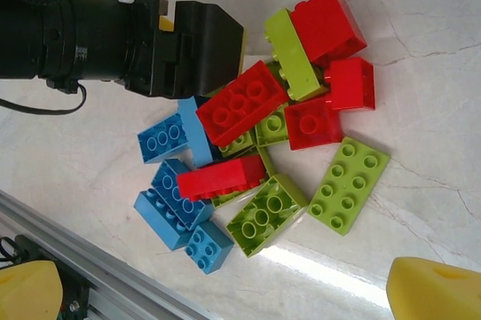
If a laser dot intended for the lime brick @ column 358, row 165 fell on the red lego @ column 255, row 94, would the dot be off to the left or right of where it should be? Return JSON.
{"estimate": "left"}
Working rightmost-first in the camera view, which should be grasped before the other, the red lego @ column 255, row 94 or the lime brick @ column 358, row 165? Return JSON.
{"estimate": "the lime brick"}
